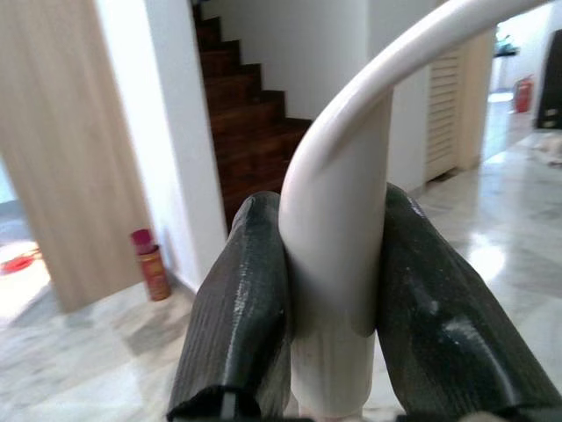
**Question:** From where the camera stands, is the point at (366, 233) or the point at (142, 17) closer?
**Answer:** point at (366, 233)

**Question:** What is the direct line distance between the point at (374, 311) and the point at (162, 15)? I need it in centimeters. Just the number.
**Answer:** 113.8

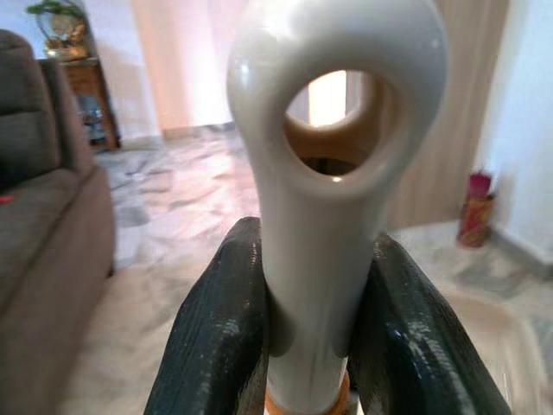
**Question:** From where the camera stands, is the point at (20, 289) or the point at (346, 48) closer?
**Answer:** point at (346, 48)

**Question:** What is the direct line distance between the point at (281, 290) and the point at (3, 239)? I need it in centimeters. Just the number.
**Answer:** 94.2

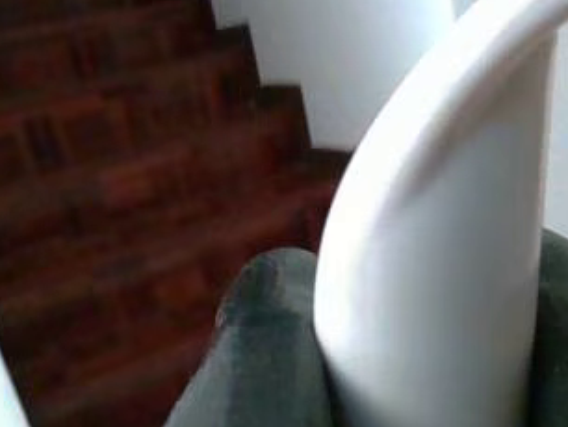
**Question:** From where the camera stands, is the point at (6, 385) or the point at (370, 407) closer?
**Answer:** point at (370, 407)

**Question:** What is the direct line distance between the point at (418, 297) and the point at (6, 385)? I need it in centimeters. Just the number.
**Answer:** 104.5

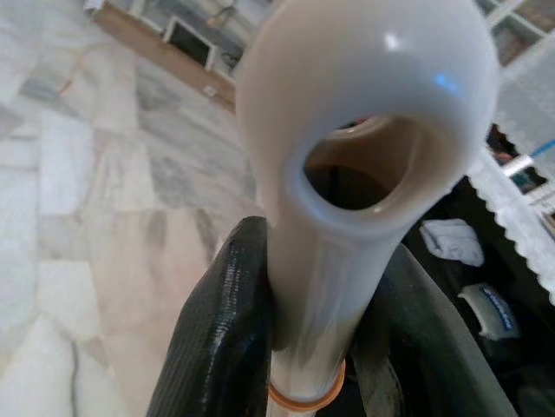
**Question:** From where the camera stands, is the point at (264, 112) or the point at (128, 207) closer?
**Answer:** point at (264, 112)

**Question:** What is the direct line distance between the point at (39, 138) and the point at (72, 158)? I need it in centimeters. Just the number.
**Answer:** 8.9

